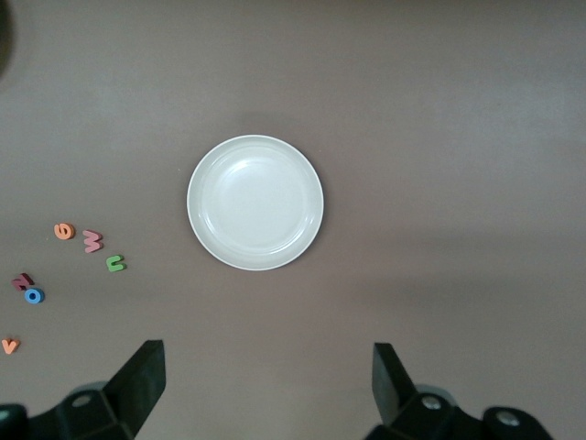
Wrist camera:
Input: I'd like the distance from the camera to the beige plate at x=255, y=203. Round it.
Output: Approx. 54 centimetres
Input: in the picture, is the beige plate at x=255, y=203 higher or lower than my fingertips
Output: Higher
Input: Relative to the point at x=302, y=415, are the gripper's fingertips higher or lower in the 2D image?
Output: Higher
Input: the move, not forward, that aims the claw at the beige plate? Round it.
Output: 5 centimetres left, 4 centimetres up
